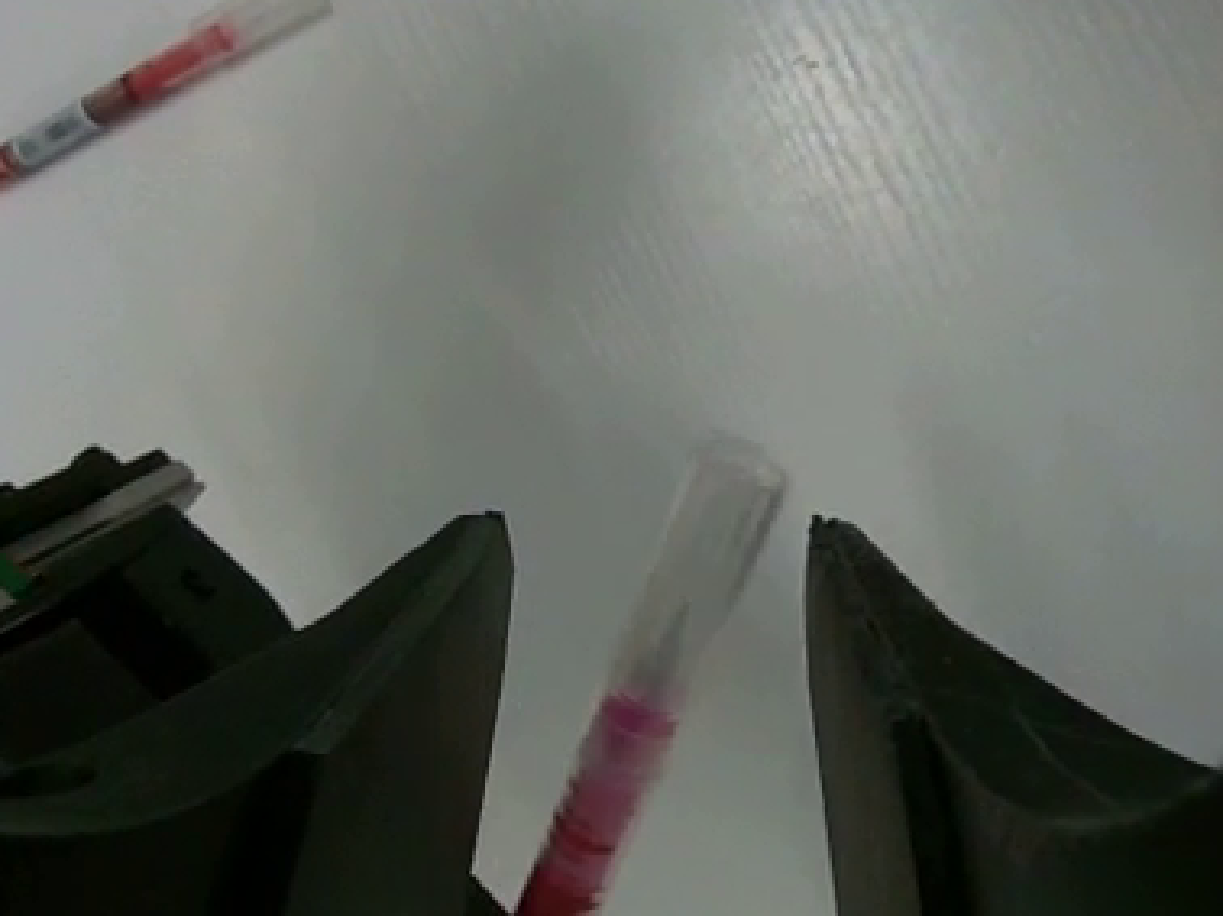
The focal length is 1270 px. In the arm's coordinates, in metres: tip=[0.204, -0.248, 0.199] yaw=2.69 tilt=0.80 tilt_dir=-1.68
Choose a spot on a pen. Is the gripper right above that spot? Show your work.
Pen: pixel (286, 1)
Spot straight below the gripper: (920, 373)
Gap right in the image ≈ -0.182 m
Gap up in the image ≈ 0.103 m
Image right, in the arm's axes = (cos(yaw), sin(yaw)) = (cos(2.69), sin(2.69)) = (-0.900, 0.436)
Image up, in the arm's axes = (-sin(yaw), cos(yaw)) = (-0.436, -0.900)
Move = gap right * image right + gap up * image up = -0.182 * (-0.900, 0.436) + 0.103 * (-0.436, -0.900) = (0.119, -0.172) m
New position = tip + move = (0.204, -0.248) + (0.119, -0.172) = (0.323, -0.420) m
Length of the move = sqrt(0.119^2 + (-0.172)^2) = 0.209 m
Lined up (within 0.02 m)? 0.209 >= 0.02, so no
